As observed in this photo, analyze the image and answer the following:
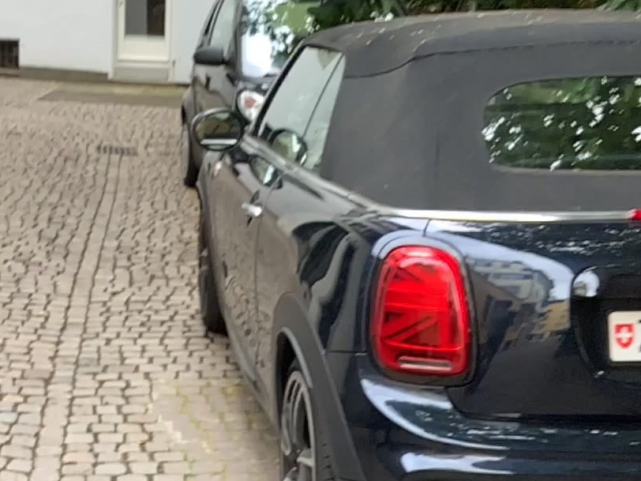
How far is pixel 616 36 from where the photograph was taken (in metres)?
3.10

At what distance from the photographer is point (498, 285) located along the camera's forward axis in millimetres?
2753

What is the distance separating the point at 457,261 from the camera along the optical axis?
9.07 ft

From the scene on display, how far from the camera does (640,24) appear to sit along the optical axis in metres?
3.13

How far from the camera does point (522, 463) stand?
8.93ft

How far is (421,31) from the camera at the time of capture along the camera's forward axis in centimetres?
322

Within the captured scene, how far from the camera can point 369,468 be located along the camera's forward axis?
2875 mm

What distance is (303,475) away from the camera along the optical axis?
10.7 ft

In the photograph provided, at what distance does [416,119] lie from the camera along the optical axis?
325 centimetres
